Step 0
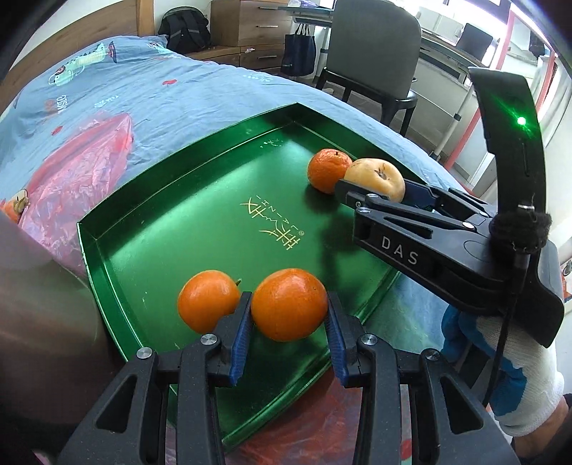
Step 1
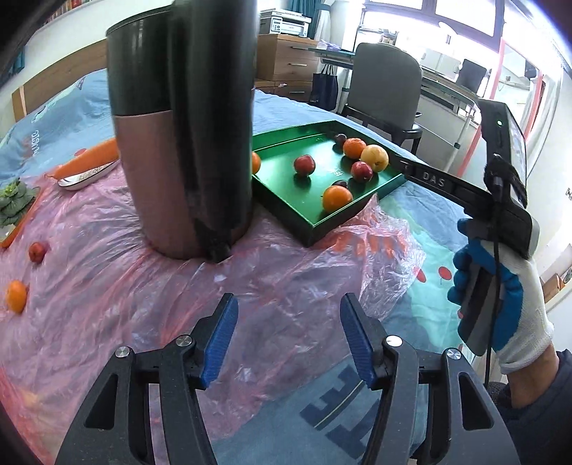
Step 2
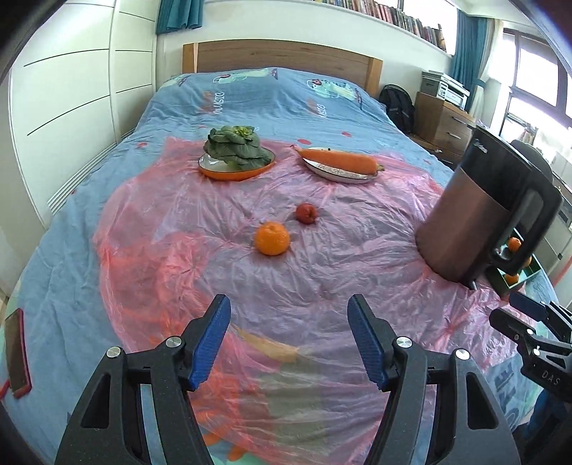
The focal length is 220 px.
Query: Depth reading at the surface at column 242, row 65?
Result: 47.9 inches
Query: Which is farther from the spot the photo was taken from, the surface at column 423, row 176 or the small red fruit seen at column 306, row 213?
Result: the surface at column 423, row 176
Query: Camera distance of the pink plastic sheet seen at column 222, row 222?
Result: 12.4 inches
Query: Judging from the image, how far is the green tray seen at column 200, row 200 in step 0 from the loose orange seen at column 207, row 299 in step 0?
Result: 4.5 inches
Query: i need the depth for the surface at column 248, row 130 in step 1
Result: 3.9 inches
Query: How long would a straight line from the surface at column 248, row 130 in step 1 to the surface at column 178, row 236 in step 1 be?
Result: 5.5 inches
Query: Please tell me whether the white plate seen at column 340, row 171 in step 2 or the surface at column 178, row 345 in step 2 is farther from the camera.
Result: the white plate seen at column 340, row 171 in step 2
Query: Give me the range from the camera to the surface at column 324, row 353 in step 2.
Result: 7.8 inches
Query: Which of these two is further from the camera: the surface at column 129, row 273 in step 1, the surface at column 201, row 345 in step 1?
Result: the surface at column 129, row 273 in step 1
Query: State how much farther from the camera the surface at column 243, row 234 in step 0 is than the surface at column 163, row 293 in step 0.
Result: 1.3 inches
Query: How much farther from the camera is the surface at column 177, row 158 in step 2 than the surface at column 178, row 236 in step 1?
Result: 10.5 inches
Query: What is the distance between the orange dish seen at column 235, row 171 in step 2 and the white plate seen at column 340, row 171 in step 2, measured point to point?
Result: 9.1 inches
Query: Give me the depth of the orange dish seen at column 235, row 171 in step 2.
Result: 15.8 inches
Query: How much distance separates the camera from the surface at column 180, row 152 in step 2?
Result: 18.7 inches
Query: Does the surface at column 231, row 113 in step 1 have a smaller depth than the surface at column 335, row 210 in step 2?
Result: yes
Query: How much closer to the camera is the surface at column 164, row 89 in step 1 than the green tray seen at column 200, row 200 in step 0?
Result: 3.9 inches
